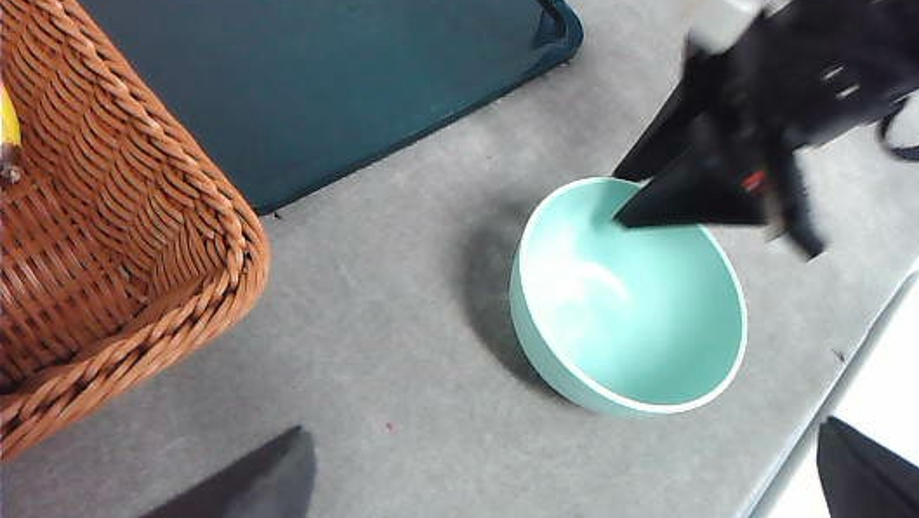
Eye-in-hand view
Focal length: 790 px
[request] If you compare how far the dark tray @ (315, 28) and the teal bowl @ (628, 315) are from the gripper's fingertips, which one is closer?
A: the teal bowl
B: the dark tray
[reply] A: the teal bowl
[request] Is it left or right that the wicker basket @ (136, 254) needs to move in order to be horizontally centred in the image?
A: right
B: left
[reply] A: right
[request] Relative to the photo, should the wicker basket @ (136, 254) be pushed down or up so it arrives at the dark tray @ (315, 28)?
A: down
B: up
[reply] B: up
